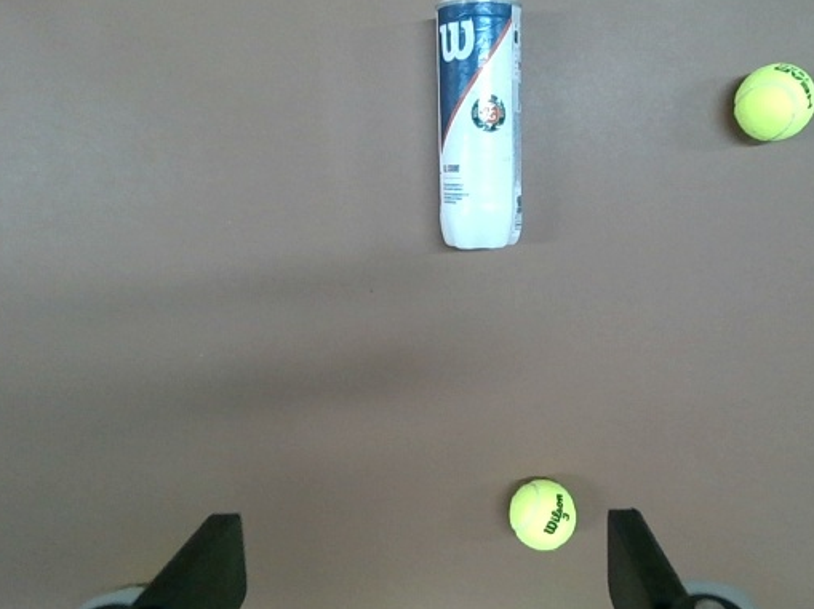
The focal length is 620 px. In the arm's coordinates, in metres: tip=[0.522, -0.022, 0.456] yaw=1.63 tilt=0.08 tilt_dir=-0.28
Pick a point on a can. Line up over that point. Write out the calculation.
Can: pixel (475, 24)
Going straight down, the gripper lands at: (463, 268)
Error right in the image ≈ 0.015 m
Error up in the image ≈ 0.212 m
Image right, in the arm's axes = (cos(yaw), sin(yaw)) = (cos(1.63), sin(1.63)) = (-0.059, 0.998)
Image up, in the arm's axes = (-sin(yaw), cos(yaw)) = (-0.998, -0.059)
Move = error right × image right + error up × image up = 0.015 × (-0.059, 0.998) + 0.212 × (-0.998, -0.059) = (-0.212, 0.002) m
Target = tip + move = (0.522, -0.022) + (-0.212, 0.002) = (0.310, -0.020) m
Distance to move = √((-0.212)² + 0.002²) = 0.212 m
Lined up already (within 0.02 m)? 0.212 ≥ 0.02, so no
